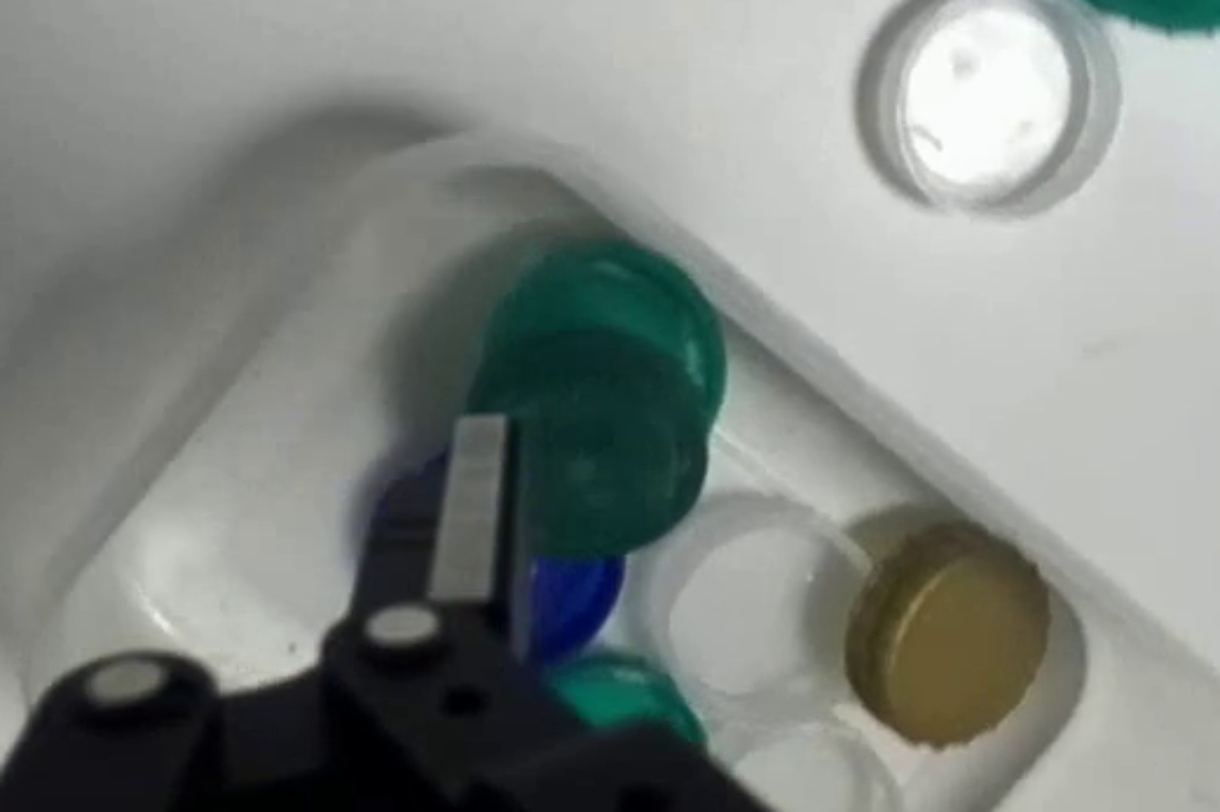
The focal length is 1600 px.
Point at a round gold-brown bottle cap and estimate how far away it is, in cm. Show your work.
Pixel: (954, 637)
Edges: (887, 726), (1008, 545)
Size in the image = sqrt((1008 - 887)^2 + (726 - 545)^2) = 218 px
True size ≈ 3.9 cm
Depth = focal length * true size / size in the image = 1600 * 3.9 / 218 = 28.6 cm
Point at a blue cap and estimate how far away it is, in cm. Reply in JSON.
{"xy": [572, 602], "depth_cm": 27.1}
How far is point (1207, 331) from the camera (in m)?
0.29
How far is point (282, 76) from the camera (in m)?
0.25
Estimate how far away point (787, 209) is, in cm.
27.2
